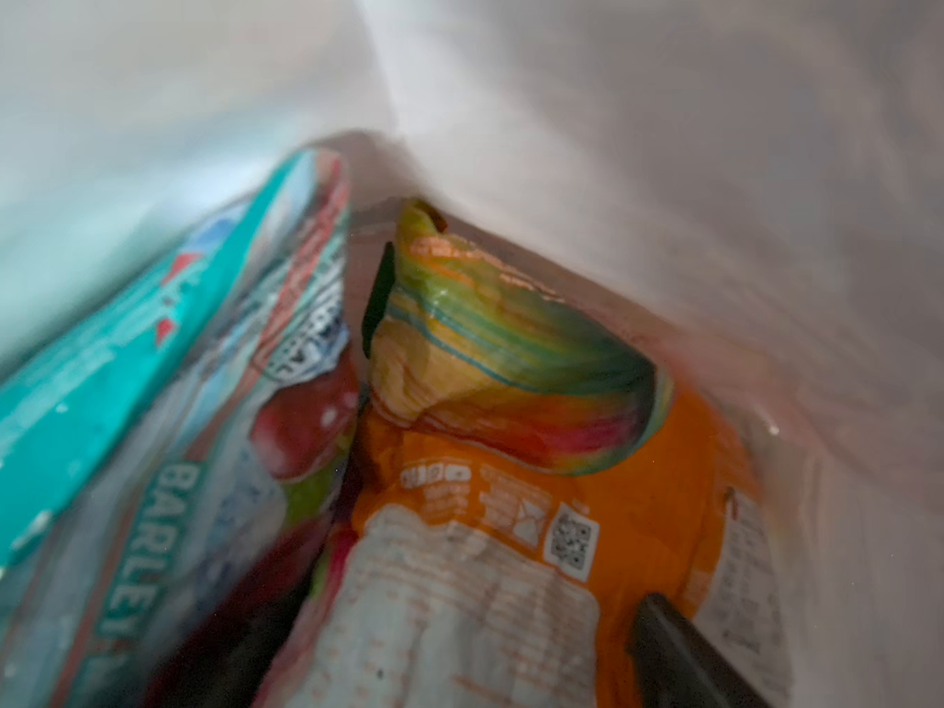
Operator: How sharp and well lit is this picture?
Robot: It is rather blurry and dimly lit.
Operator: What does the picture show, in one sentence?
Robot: It shows colourful printed packets close together, with pale, whitish surfaces around them.
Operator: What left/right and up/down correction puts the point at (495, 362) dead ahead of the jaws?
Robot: 0.9cm right; 4.3cm up.
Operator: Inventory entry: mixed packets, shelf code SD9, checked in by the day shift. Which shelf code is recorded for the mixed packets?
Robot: Shelf code SD9
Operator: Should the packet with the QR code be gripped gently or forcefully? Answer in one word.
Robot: Gently
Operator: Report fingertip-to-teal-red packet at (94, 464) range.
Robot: 6.8cm.
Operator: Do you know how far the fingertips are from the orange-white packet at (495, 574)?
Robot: 2.1cm.
